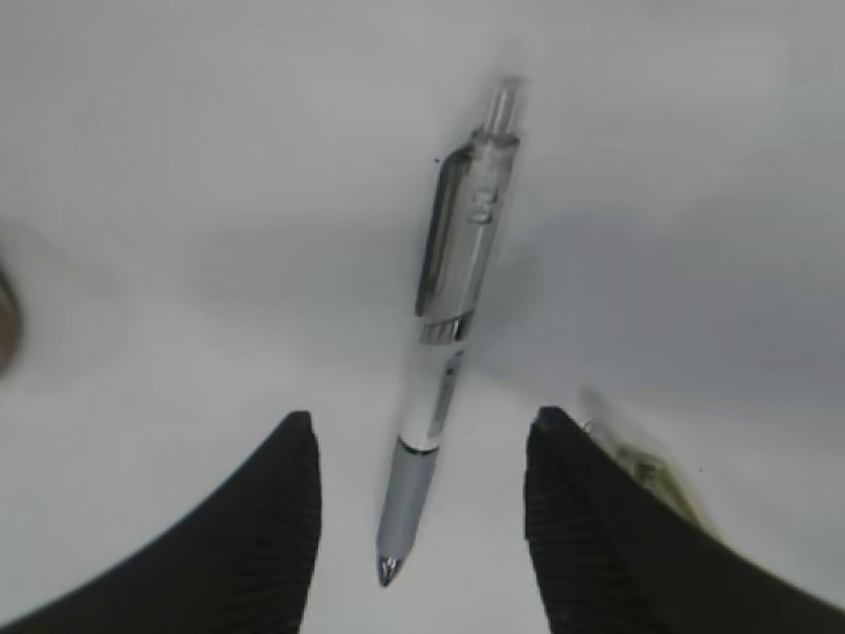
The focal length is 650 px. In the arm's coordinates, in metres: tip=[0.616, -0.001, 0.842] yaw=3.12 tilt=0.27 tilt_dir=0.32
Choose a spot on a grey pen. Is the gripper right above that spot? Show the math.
Grey pen: at (444, 350)
Where the gripper would land: (456, 321)
Offset right in the image ≈ -0.003 m
Offset up in the image ≈ -0.008 m
Image right, in the arm's axes = (cos(yaw), sin(yaw)) = (cos(3.12), sin(3.12)) = (-1.000, 0.022)
Image up, in the arm's axes = (-sin(yaw), cos(yaw)) = (-0.022, -1.000)
Move = offset right × image right + offset up × image up = -0.003 × (-1.000, 0.022) + (-0.008) × (-0.022, -1.000) = (0.003, 0.008) m
Target = tip + move = (0.616, -0.001) + (0.003, 0.008) = (0.619, 0.007) m
Distance to move = √(0.003² + 0.008²) = 0.009 m
Lined up (within 0.02 m)? 0.009 < 0.02, so yes
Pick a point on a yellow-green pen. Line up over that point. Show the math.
Yellow-green pen: at (644, 468)
Where the gripper would land: (456, 321)
Offset right in the image ≈ 0.050 m
Offset up in the image ≈ -0.039 m
Image right, in the arm's axes = (cos(yaw), sin(yaw)) = (cos(3.12), sin(3.12)) = (-1.000, 0.022)
Image up, in the arm's axes = (-sin(yaw), cos(yaw)) = (-0.022, -1.000)
Move = offset right × image right + offset up × image up = 0.050 × (-1.000, 0.022) + (-0.039) × (-0.022, -1.000) = (-0.049, 0.040) m
Target = tip + move = (0.616, -0.001) + (-0.049, 0.040) = (0.567, 0.039) m
Distance to move = √((-0.049)² + 0.040²) = 0.063 m
Lined up before moving (within 0.02 m)? 0.063 ≥ 0.02, so no
